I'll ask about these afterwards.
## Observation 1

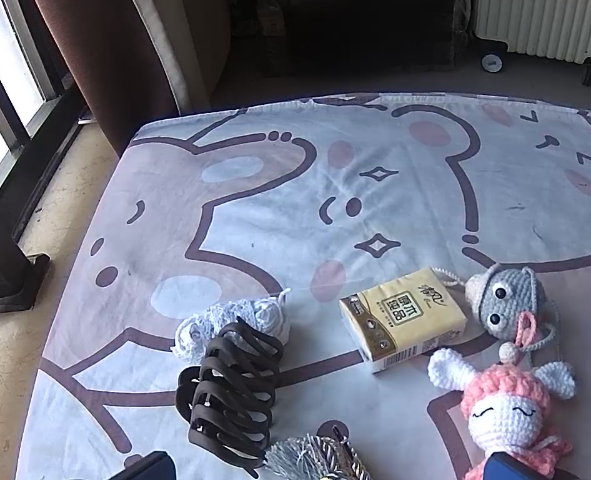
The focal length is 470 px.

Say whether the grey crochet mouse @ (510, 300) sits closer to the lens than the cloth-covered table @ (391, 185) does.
yes
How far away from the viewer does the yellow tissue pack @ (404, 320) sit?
about 306 mm
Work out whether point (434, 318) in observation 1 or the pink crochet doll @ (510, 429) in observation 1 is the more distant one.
point (434, 318) in observation 1
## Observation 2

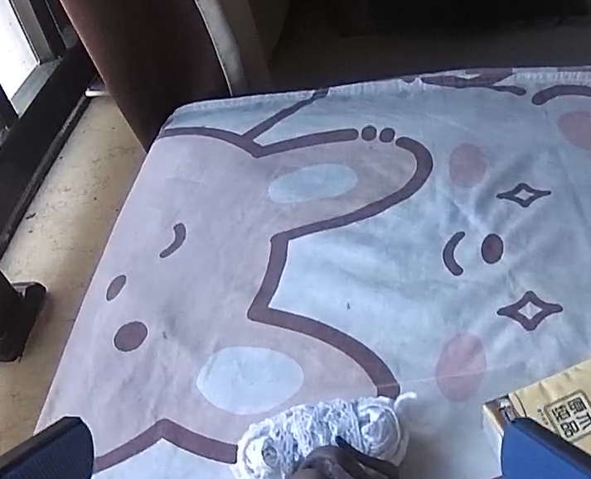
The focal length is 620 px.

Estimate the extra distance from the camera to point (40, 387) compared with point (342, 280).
about 67 mm
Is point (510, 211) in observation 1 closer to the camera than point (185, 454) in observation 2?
no
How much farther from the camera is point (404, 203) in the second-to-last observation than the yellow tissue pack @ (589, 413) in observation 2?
167 mm
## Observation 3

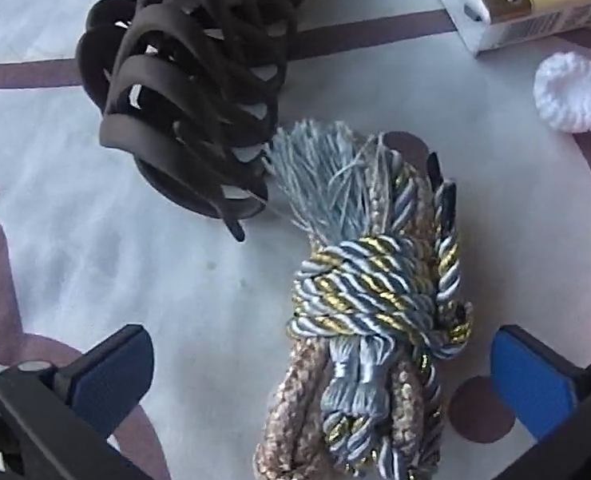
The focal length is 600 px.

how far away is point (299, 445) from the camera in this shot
about 137 mm
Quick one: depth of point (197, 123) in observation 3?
about 139 mm
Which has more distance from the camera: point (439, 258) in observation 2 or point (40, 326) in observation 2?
point (40, 326) in observation 2
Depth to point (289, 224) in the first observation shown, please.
about 422 mm
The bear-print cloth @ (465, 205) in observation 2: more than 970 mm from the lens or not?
no
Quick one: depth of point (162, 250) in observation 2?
about 445 mm
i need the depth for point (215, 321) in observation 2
about 386 mm
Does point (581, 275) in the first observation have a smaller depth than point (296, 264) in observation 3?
no
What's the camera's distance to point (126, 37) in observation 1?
about 502 mm
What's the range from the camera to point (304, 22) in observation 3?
about 203 mm
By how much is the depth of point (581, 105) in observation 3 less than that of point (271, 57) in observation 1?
772 mm
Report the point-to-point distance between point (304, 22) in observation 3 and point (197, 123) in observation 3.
about 86 mm
